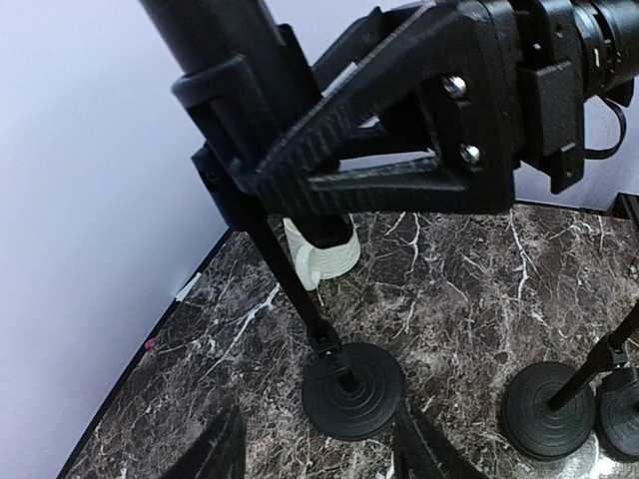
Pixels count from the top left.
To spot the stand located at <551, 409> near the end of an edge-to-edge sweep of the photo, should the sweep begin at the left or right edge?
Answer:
left
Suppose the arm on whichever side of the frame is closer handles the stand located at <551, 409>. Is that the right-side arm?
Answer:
yes
